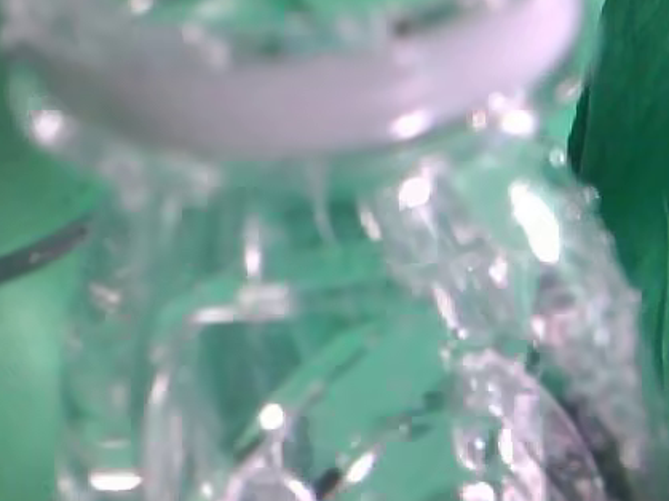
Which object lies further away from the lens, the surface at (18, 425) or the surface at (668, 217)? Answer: surface at (668, 217)
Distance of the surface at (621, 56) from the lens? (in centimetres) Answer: 46.0
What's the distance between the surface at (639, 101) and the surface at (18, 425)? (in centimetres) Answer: 38.8
